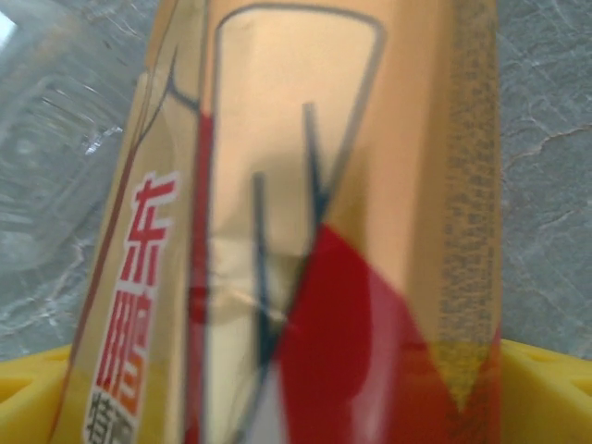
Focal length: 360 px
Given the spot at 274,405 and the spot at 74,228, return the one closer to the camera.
Looks like the spot at 274,405.
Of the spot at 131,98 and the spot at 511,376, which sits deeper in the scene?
That would be the spot at 131,98.
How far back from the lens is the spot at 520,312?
About 0.097 m.
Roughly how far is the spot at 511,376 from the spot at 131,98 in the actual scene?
Roughly 0.133 m.
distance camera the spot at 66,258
Estimated at 0.114 m.
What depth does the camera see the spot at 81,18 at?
Its depth is about 0.126 m.
